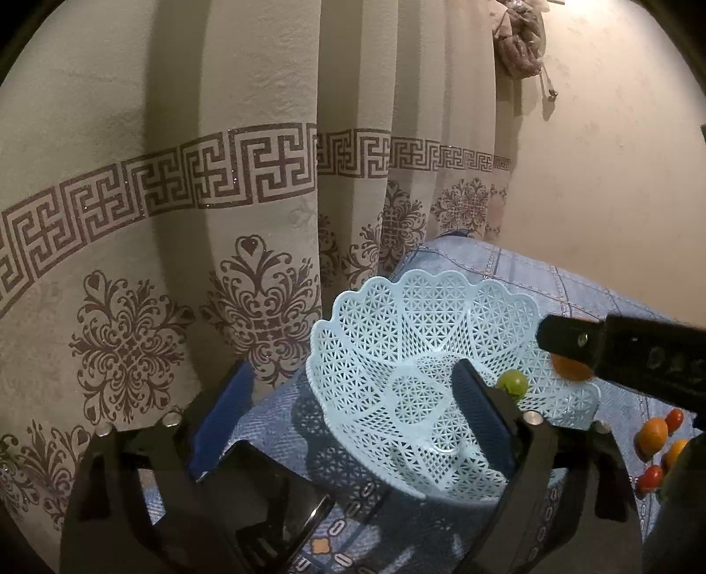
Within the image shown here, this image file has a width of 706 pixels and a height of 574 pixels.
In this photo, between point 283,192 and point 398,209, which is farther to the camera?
point 398,209

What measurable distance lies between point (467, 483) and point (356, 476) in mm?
70

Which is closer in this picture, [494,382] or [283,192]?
[283,192]

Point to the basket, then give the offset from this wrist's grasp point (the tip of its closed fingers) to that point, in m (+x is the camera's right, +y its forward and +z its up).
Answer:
[397, 331], offset (0.044, 0.114, -0.004)

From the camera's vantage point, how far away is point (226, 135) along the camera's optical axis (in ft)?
0.436

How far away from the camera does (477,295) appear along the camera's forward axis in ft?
0.813

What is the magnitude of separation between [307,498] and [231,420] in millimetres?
88

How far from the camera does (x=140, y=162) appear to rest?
139 mm

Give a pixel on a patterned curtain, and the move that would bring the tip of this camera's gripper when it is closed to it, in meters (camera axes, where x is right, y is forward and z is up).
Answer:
(221, 199), offset (-0.082, 0.022, 0.092)

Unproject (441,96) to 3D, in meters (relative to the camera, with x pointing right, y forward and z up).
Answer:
(0.147, 0.341, 0.314)

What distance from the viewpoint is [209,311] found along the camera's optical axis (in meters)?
0.215

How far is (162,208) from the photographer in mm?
166

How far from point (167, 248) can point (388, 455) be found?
0.219 metres

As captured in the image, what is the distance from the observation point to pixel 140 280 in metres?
0.170

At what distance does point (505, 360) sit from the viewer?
0.219 m

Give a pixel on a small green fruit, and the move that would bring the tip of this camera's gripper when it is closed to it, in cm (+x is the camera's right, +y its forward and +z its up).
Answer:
[512,382], offset (12.1, 3.8, -3.5)

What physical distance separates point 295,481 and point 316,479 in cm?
1.4

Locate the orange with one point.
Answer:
(572, 369)

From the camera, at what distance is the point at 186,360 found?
0.756ft

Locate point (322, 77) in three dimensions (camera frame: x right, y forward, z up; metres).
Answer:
(-0.028, 0.211, 0.213)

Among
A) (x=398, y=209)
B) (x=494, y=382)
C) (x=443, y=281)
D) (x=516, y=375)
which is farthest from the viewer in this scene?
(x=398, y=209)
